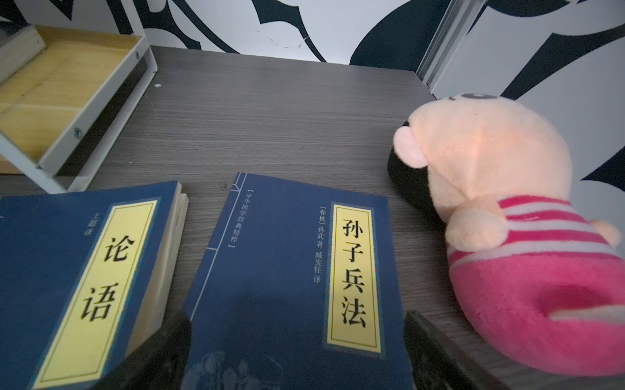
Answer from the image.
**If a person described the navy book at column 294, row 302 as being to the left of the pink plush doll here, did they get it right?**
yes

**If I'm looking into the lens and want the navy book moved next to the pink plush doll, do I move it to my left or right?**
left

